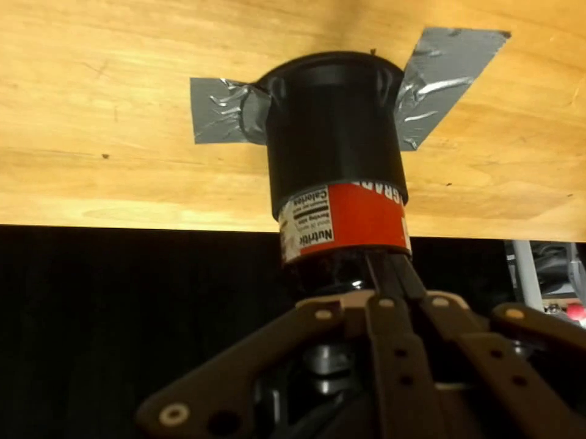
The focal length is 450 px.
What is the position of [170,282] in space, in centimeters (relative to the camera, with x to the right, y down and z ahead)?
(-15.6, 8.1, 57.8)

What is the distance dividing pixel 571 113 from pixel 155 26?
0.937 ft

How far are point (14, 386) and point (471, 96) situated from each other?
0.529 m

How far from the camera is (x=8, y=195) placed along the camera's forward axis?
13.96 inches

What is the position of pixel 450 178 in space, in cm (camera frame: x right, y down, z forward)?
(14.8, -3.8, 41.4)

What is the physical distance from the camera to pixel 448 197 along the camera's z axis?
1.515ft

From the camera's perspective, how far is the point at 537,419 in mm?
75

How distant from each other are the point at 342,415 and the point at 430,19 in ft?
0.646

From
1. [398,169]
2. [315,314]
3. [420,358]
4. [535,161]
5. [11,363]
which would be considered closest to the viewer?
[420,358]

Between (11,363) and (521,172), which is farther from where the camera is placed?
(11,363)

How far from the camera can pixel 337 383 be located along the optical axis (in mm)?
124

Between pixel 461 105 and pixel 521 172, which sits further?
pixel 521 172

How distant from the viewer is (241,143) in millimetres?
314

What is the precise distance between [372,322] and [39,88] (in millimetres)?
219

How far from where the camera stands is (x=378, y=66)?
0.244 meters

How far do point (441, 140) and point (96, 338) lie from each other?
43.6cm

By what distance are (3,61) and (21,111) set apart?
42mm

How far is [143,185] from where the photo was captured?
36.3 centimetres

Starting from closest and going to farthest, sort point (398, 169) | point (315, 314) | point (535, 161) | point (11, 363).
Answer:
point (315, 314)
point (398, 169)
point (535, 161)
point (11, 363)

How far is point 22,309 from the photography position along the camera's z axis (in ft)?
1.667

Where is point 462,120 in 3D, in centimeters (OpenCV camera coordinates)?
(12.0, -7.0, 31.4)

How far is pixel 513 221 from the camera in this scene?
564 mm

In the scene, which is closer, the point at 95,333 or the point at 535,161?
the point at 535,161
